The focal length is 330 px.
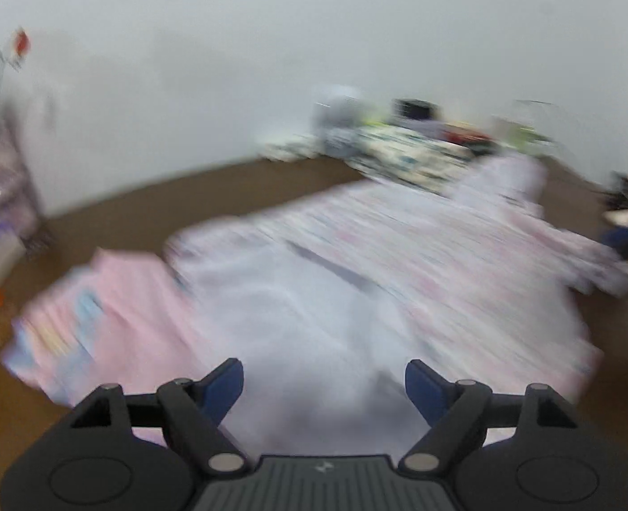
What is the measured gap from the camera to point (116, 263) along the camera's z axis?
1.000 ft

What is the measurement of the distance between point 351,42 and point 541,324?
0.555 m

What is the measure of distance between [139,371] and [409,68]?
674 millimetres

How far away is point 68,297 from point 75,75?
0.437m

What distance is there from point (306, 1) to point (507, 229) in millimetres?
500

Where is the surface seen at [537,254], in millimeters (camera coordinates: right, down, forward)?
(267, -7, 339)

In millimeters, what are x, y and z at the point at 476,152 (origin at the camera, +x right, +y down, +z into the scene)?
(326, -215, 602)

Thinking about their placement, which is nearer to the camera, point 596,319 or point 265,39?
point 596,319

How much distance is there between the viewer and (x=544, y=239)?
1.186 ft

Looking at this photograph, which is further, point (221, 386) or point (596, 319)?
point (596, 319)

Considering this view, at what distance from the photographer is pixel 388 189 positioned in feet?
1.383

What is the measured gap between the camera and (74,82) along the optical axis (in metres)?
0.427

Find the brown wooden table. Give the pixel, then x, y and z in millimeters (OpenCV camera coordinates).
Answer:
(156, 195), at (-268, -105, 522)

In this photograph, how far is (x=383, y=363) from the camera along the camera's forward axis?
0.236 m

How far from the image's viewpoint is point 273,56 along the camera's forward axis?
51.8 centimetres

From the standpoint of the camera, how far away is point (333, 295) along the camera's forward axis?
0.292m

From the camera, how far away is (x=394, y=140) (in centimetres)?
48.2

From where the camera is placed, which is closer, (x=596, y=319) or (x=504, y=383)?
(x=504, y=383)
